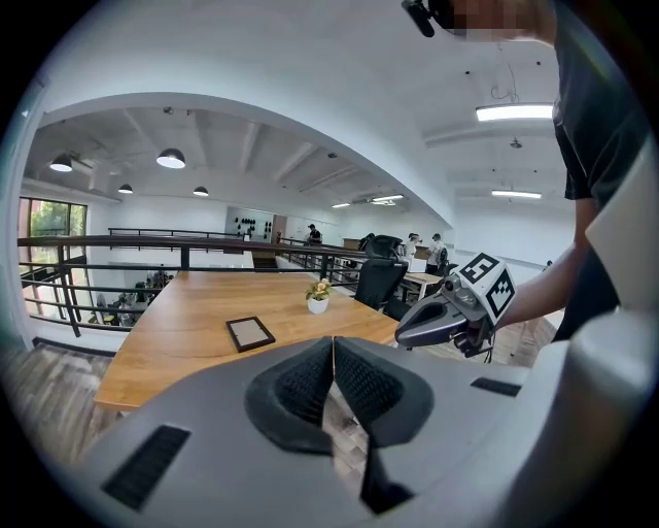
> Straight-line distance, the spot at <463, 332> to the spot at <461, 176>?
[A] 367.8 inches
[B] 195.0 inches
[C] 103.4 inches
[B] 195.0 inches
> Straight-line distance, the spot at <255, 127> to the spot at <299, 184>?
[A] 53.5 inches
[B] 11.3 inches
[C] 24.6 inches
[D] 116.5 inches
[D] 116.5 inches
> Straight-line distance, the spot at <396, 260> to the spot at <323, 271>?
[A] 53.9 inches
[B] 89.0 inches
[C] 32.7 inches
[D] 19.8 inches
[C] 32.7 inches
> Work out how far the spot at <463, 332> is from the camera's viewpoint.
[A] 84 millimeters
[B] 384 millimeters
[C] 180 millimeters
[C] 180 millimeters
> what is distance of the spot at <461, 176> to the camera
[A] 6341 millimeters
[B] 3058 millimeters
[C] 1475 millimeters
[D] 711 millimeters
[B] 3058 millimeters
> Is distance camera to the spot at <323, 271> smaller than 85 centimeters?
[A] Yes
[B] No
[B] No
